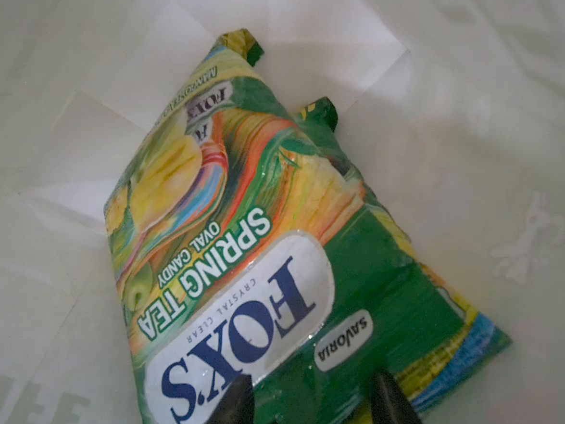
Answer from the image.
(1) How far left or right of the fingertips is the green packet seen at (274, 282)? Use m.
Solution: Left 0.011 m
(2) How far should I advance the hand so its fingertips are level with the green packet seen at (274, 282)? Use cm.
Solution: Approx. 2.6 cm
